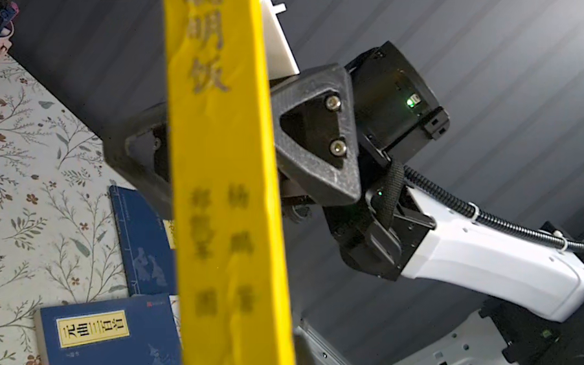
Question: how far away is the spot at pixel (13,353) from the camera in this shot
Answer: about 44.9 centimetres

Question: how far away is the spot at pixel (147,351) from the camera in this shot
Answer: about 56.8 centimetres

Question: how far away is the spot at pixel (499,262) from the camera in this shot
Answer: about 39.5 centimetres

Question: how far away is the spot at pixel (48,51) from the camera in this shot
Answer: about 73.4 centimetres

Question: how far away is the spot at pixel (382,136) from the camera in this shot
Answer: about 30.1 centimetres

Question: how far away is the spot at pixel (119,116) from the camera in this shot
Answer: about 77.5 centimetres

